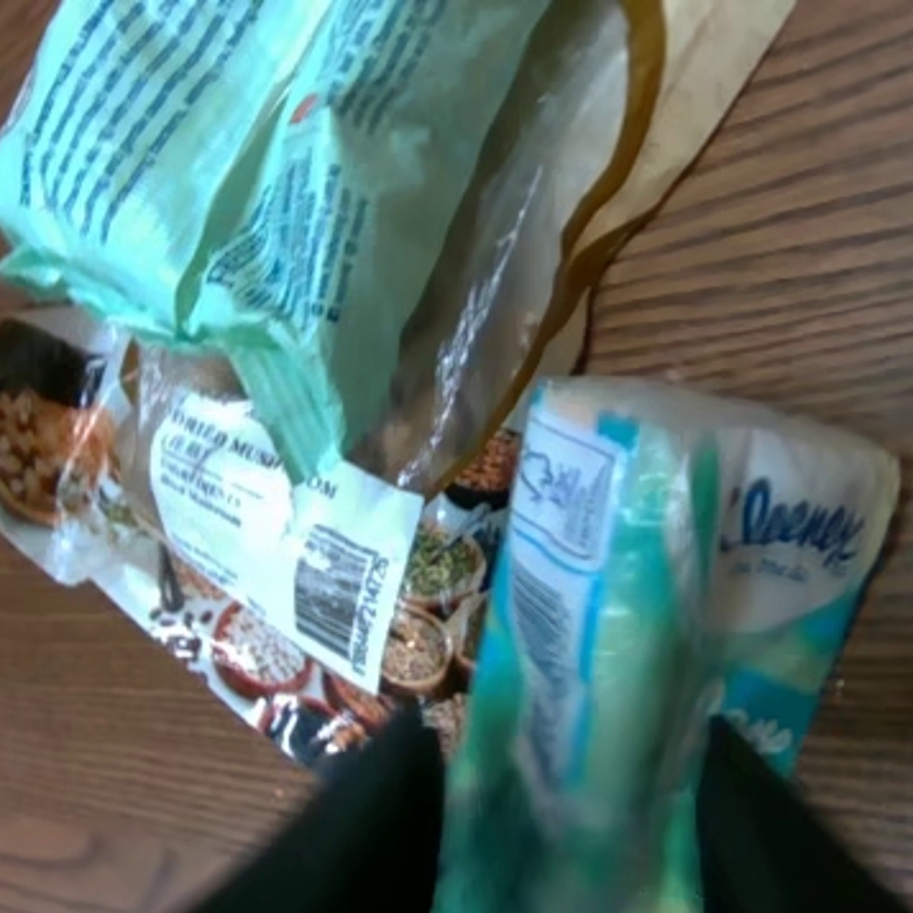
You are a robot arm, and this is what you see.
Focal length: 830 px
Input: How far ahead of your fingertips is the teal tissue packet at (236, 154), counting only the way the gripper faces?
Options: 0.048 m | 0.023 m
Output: 0.048 m
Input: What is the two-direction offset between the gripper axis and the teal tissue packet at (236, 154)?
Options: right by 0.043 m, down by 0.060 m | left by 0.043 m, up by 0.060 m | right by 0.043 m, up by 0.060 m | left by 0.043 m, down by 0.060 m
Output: left by 0.043 m, up by 0.060 m
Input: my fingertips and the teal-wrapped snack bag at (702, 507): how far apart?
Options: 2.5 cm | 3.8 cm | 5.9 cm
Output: 3.8 cm
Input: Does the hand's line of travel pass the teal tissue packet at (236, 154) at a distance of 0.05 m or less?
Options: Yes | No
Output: No
